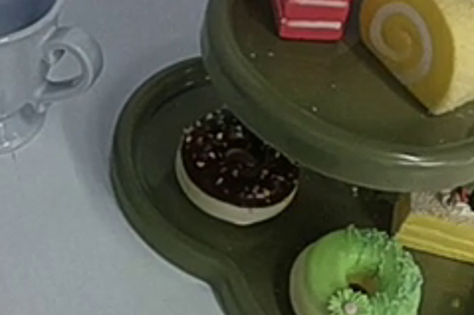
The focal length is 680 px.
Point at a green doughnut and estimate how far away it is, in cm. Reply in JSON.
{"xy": [355, 286], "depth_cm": 34.0}
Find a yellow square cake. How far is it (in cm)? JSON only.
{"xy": [453, 222], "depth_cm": 36.0}
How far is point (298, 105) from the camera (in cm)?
25.1
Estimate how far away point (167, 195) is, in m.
0.37
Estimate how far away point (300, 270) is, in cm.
33.3
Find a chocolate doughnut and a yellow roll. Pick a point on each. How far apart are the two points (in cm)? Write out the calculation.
Chocolate doughnut: pixel (235, 167), depth ≈ 36.2 cm
Yellow roll: pixel (433, 40), depth ≈ 24.5 cm
Offset across the image ≈ 8.9 cm
Depth offset = 36.2 - 24.5 = 11.7 cm
Total distance = √(offset across the image² + depth offset²) = √(8.9² + 11.7²) = 14.7 cm
